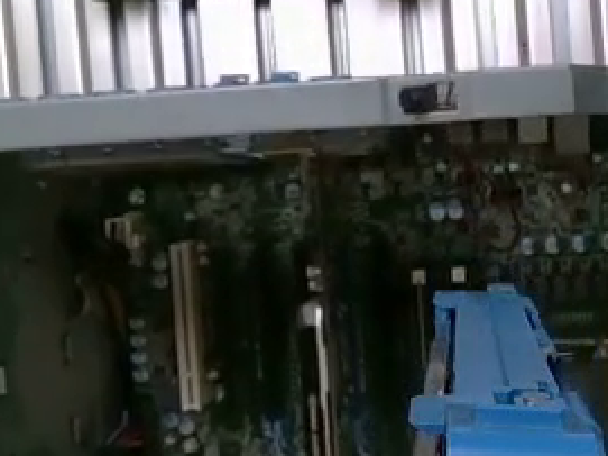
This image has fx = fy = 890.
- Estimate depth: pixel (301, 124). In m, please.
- I'd estimate 0.309 m.
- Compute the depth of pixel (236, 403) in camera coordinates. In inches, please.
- Somewhere near 18.7 in.
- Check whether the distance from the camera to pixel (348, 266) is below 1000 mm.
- yes
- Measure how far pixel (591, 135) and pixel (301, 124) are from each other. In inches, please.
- Straight line: 7.7 in.
